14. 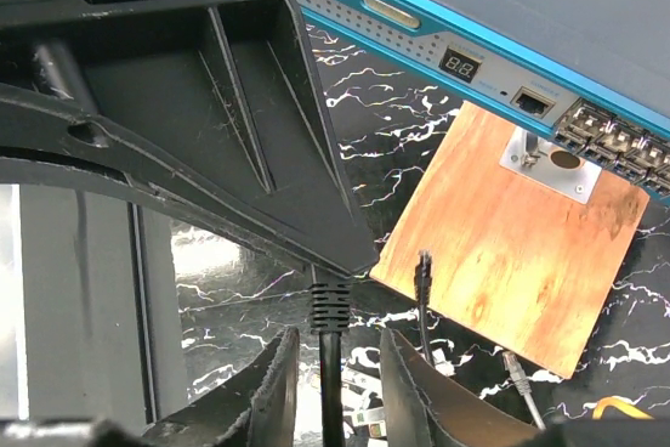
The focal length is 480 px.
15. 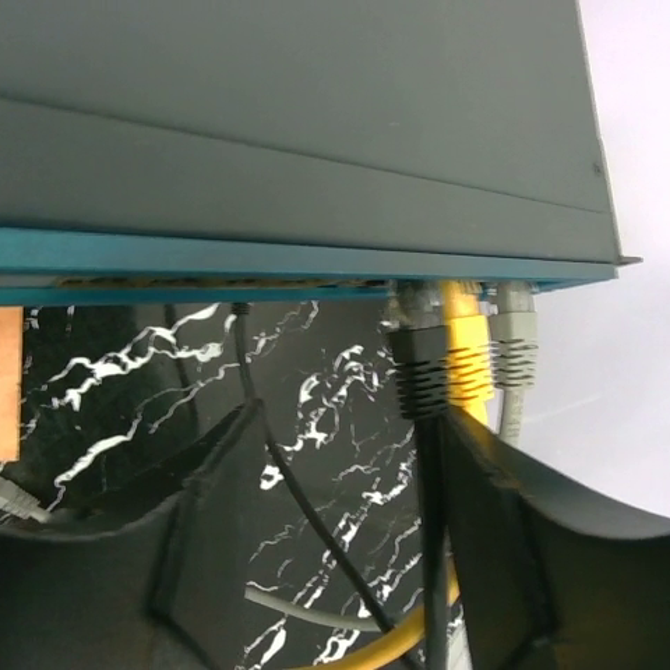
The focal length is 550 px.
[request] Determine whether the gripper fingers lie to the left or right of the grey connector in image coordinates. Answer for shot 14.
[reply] left
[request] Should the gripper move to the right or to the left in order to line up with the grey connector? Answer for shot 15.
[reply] left
